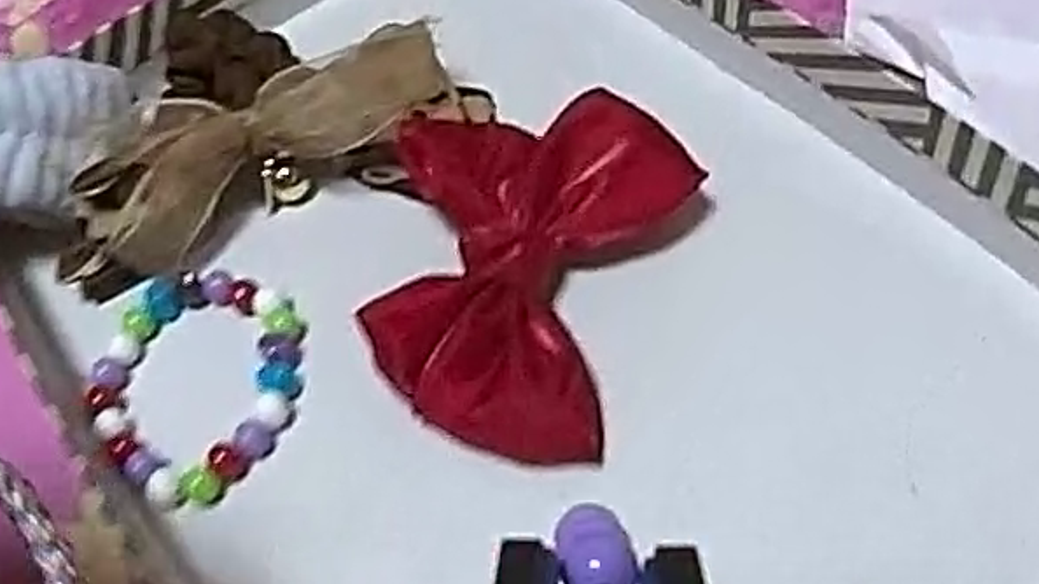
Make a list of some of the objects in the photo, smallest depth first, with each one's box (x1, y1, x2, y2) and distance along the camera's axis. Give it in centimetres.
1. red bow: [357, 89, 705, 465], 26.6 cm
2. brown bow hair tie: [59, 21, 457, 299], 28.8 cm
3. colorful beaded bracelet: [82, 269, 306, 511], 29.4 cm

